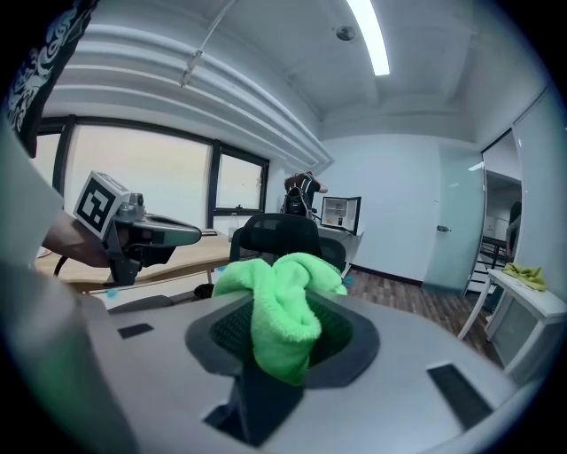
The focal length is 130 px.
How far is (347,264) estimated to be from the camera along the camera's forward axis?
2150 millimetres

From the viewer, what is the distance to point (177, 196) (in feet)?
4.15

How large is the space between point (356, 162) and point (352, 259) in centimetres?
174.8

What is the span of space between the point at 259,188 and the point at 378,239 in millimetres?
2155

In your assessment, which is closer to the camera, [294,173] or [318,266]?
[318,266]

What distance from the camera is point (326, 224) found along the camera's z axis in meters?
2.12

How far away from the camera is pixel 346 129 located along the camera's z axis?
216.4 cm

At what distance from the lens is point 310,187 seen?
55.50 inches

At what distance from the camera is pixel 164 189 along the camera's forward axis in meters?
1.13

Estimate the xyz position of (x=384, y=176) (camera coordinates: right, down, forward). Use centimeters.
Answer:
(166.6, -78.0, 182.7)

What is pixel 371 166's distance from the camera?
1.95m

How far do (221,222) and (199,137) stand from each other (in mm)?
1095

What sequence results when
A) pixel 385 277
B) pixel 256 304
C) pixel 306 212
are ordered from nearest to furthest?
pixel 256 304 < pixel 306 212 < pixel 385 277

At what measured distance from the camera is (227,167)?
1.65 metres

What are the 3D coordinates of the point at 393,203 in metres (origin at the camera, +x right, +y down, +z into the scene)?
(1.763, -0.330, 1.756)

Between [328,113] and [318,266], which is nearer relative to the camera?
[318,266]

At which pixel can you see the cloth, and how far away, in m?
(282,310), 0.087 m

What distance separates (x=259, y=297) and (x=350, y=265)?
2531 millimetres

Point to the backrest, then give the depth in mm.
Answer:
[282,233], 517 mm
